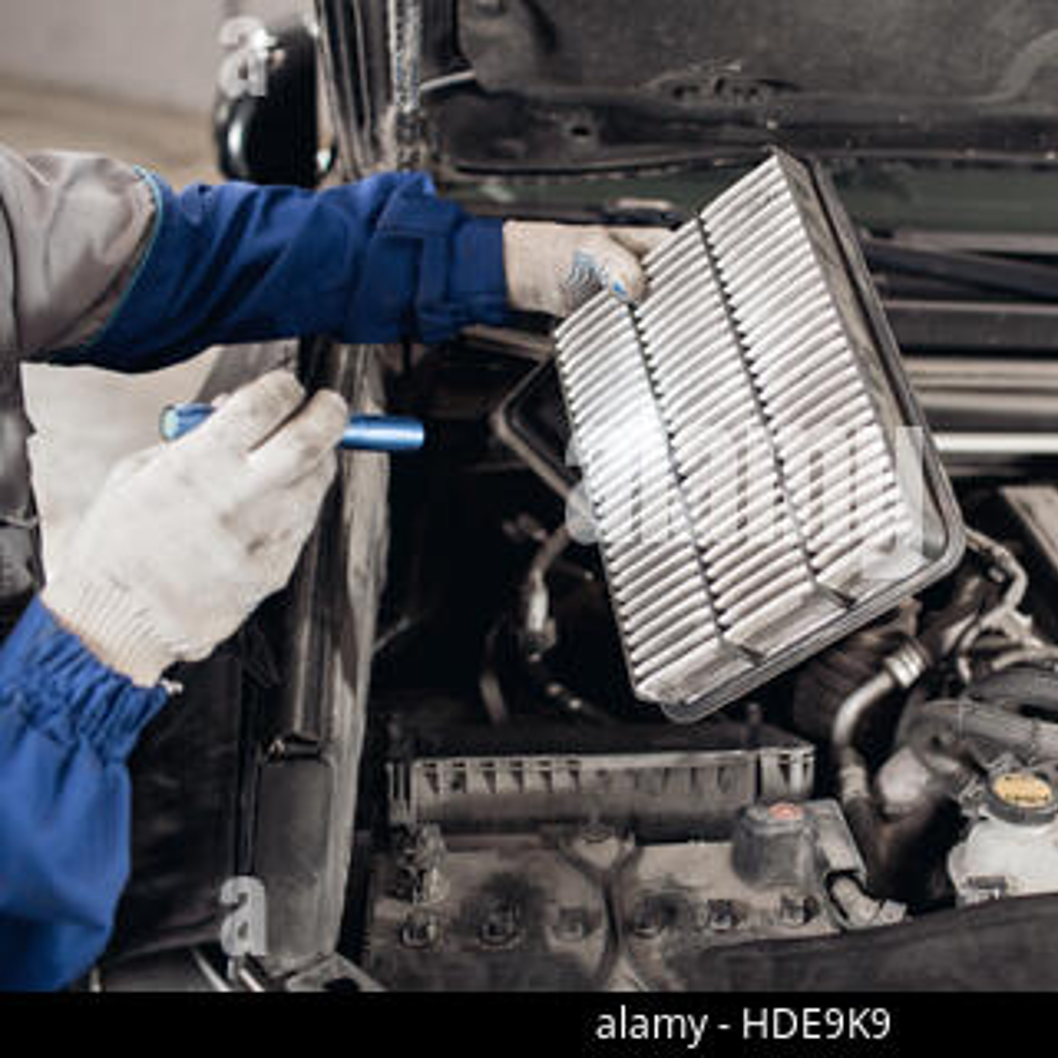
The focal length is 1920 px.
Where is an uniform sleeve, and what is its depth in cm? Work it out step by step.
Location: (302, 269)
Opposite edges: (57, 358), (500, 246)
Span in the image = √((500 - 57)² + (358 - 246)²) = 457 px
Physical span ≈ 28.7 cm
Distance from the camera = focal length × physical span / span in the image = 1920 × 28.7 / 457 = 120.6 cm
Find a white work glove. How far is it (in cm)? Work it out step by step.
Location: (200, 530)
Opposite edges: (87, 646), (328, 391)
Span in the image = √((328 - 87)² + (646 - 391)²) = 351 px
Physical span ≈ 17.1 cm
Distance from the camera = focal length × physical span / span in the image = 1920 × 17.1 / 351 = 93.5 cm
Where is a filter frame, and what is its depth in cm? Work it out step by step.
Location: (887, 418)
Opposite edges: (775, 676), (828, 173)
Span in the image = √((828 - 775)² + (676 - 173)²) = 506 px
Physical span ≈ 27.9 cm
Distance from the camera = focal length × physical span / span in the image = 1920 × 27.9 / 506 = 105.9 cm
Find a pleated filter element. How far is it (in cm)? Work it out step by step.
Location: (748, 444)
Opposite edges: (748, 689), (768, 160)
Span in the image = √((768 - 748)² + (689 - 160)²) = 529 px
Physical span ≈ 28.8 cm
Distance from the camera = focal length × physical span / span in the image = 1920 × 28.8 / 529 = 104.5 cm
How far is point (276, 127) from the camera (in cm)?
145.2
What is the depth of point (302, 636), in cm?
102.7
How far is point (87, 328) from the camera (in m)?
1.159
